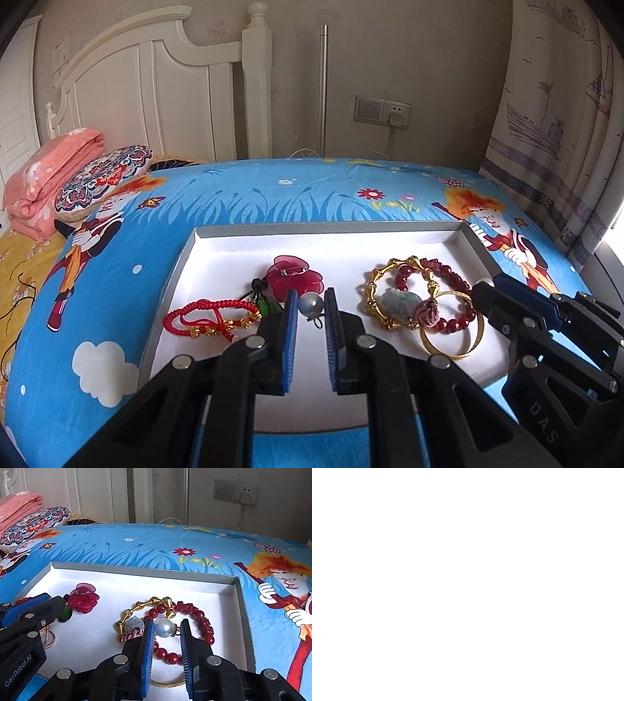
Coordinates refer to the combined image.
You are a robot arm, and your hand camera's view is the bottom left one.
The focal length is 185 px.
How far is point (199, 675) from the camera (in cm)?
7.2
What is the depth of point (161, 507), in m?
0.780
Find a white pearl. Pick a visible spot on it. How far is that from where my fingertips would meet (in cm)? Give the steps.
Where the fingertips would meet: pixel (168, 631), depth ≈ 12.9 cm
White pearl: pixel (164, 629), depth ≈ 12.2 cm
Forward = object depth - fingertip depth = 12.2 - 12.9 = -0.7 cm
Right of the fingertips ≈ -0.2 cm
Down from the fingertips ≈ -0.4 cm
Distance = √(forward² + right² + down²) = √((-0.7)² + (-0.2)² + (-0.4)²) = 0.8 cm
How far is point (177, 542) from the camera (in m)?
0.378
